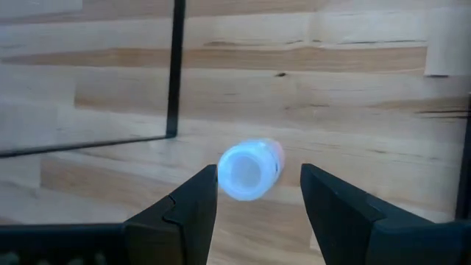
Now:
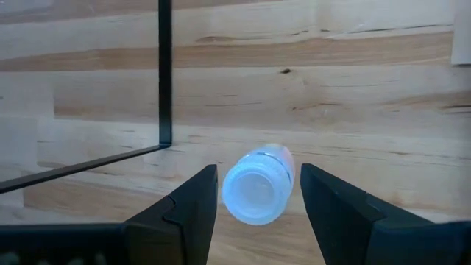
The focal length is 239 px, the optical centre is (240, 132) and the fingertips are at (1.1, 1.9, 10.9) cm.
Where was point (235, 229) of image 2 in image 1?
[228, 214]
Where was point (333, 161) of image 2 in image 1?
[319, 156]
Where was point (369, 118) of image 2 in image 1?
[353, 119]
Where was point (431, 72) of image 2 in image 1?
[407, 81]
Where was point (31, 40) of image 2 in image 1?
[59, 38]
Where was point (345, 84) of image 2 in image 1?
[332, 88]
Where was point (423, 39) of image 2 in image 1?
[401, 52]
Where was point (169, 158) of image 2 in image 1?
[174, 148]
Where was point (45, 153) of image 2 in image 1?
[62, 139]
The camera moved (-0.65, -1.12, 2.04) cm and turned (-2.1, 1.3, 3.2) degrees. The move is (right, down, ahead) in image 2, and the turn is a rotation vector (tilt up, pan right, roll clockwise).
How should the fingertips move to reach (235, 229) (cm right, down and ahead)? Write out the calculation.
Same point in image 1: (228, 214)
Lens distortion: small
With the camera's turn undone = (228, 214) rotated by (2.1, -1.3, -3.2) degrees = (227, 205)
Disparity in y = 205 - 229 = -24 px
Pixels from centre = 205 - 132 = 73 px
Depth = (focal length * move down - pixels from centre * move ahead) / disparity = (239 * (-1.12) - 73 * 2.04) / (-24) = (-267.68 - 148.92) / (-24) = -416.6 / (-24) = 17.4 cm
Right of the camera = (x - centre x) * depth / focal length = (235 - 240) * 17.4 / 239 = -0.4 cm
Down from the camera = (y - centre y) * depth / focal length = (229 - 132) * 17.4 / 239 = 7.1 cm
From the fingertips = (right, down, depth) - fingertips = (-0.4, 7.1, 17.4) - (1.1, 1.9, 10.9) = (-1.5, 5.2, 6.5) cm
Between the fingers? no
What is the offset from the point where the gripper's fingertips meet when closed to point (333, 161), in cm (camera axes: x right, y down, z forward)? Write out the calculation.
Same point in image 1: (319, 156)
Lens distortion: small
With the camera's turn undone = (319, 156) rotated by (2.1, -1.3, -3.2) degrees = (314, 143)
Disparity in x = 314 - 333 = -19 px
Pixels from centre = 314 - 240 = 74 px
Depth = (focal length * move right - pixels from centre * move ahead) / disparity = (239 * (-0.65) - 74 * 2.04) / (-19) = (-155.35 - 150.96) / (-19) = -306.31 / (-19) = 16.1 cm
Right of the camera = (x - centre x) * depth / focal length = (333 - 240) * 16.1 / 239 = 6.3 cm
Down from the camera = (y - centre y) * depth / focal length = (161 - 132) * 16.1 / 239 = 2.0 cm
From the fingertips = (right, down, depth) - fingertips = (6.3, 2.0, 16.1) - (1.1, 1.9, 10.9) = (5.2, 0.1, 5.2) cm
Between the fingers? no
